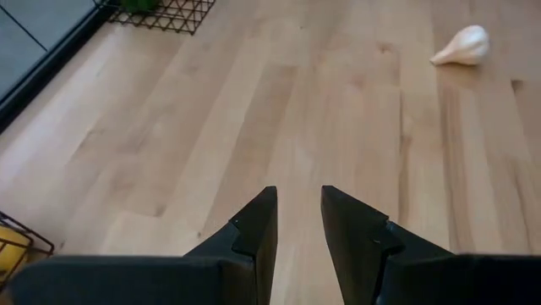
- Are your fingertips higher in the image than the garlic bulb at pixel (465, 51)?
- No.
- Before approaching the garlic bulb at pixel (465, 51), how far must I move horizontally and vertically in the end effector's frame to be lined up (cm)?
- It's 24.2 centimetres right and 6.2 centimetres up in the gripper's frame.
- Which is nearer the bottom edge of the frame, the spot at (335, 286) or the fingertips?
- The spot at (335, 286) is closer to the bottom edge than the fingertips.
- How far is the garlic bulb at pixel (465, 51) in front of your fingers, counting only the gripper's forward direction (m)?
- About 0.286 metres along the axis.
